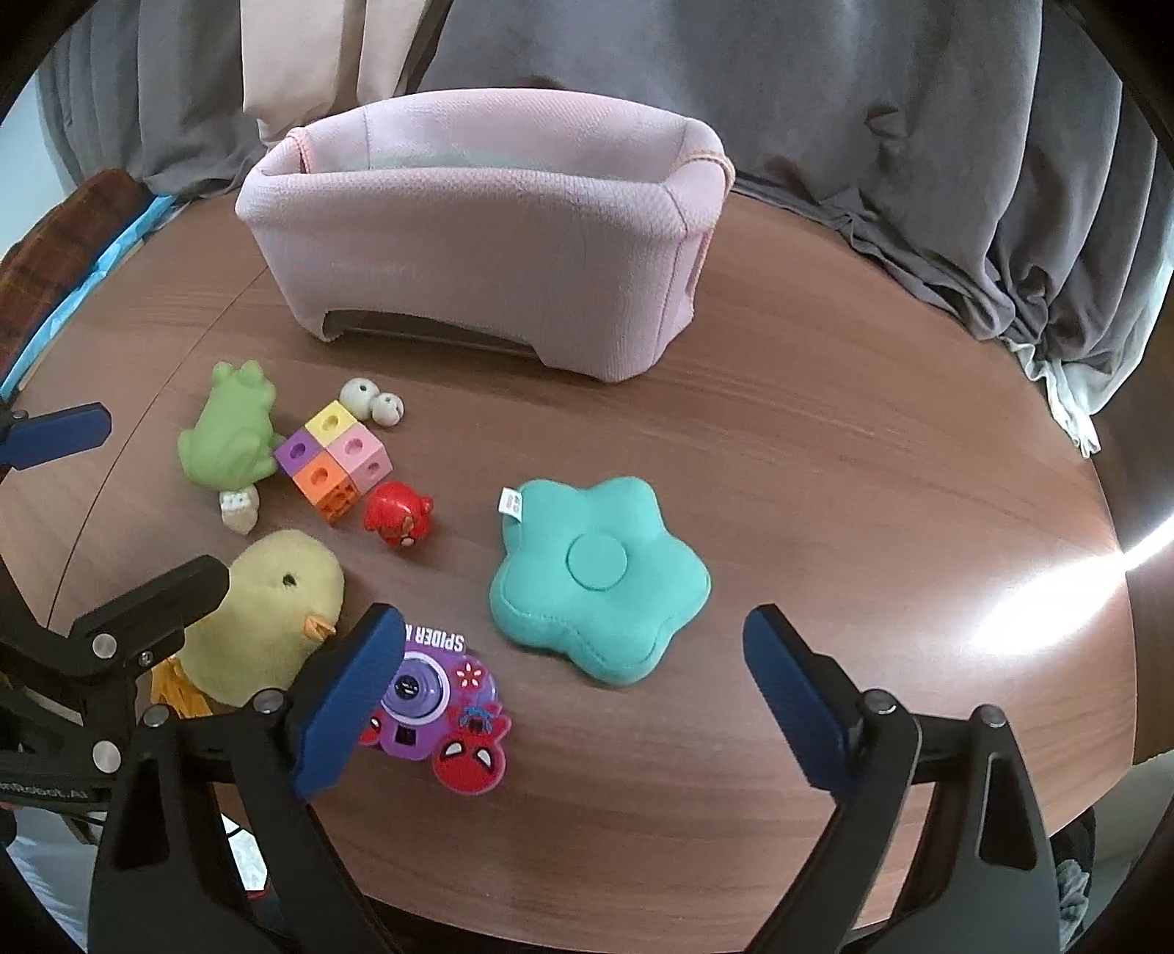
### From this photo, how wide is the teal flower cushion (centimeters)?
7.6 cm

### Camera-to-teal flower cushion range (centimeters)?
14.7 cm

